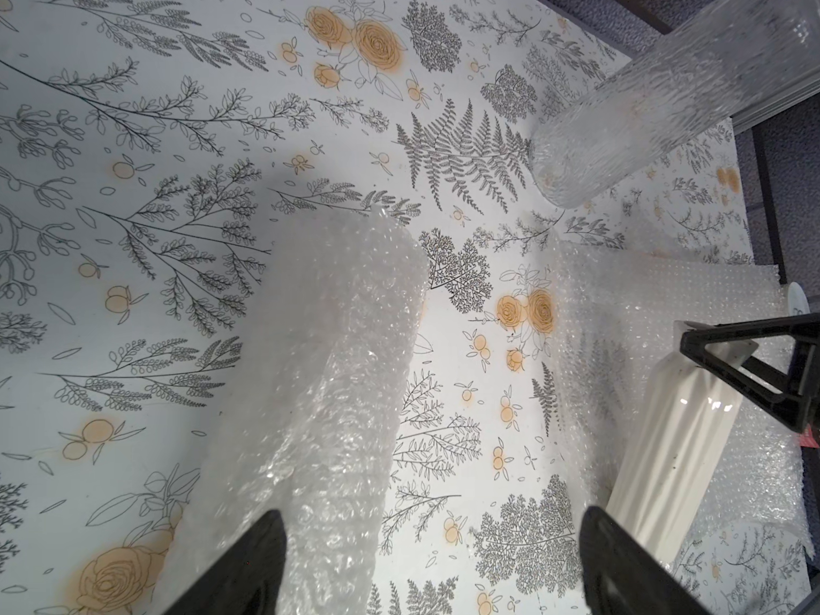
Question: If I poke the vase at (746,45) on its right side, will it slide toward the centre of the photo?
Answer: yes

Question: Seen from the wrist camera, if the vase at (746,45) were carried over to a box held by the gripper, which way would the vase at (746,45) move, right or left?
Answer: left

